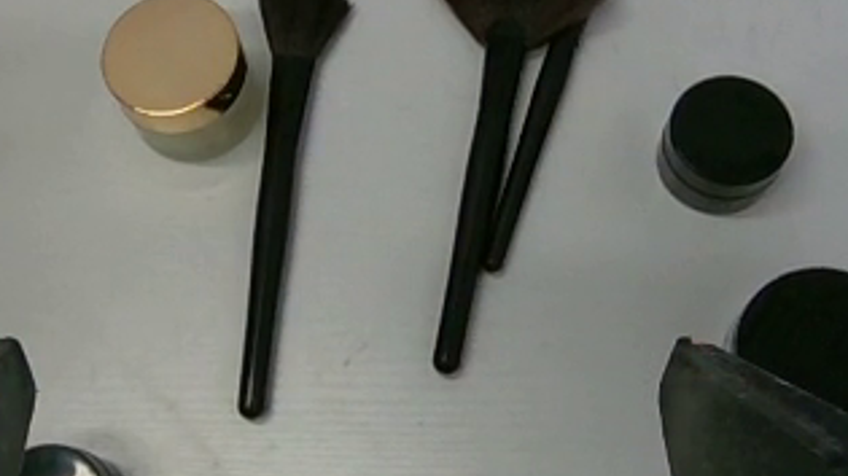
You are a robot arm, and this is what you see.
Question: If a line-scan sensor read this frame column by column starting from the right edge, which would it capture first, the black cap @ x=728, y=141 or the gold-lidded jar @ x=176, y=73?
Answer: the black cap

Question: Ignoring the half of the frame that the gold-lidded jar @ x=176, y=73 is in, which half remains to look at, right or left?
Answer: right

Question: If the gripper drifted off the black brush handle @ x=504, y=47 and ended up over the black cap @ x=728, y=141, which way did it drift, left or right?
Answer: right

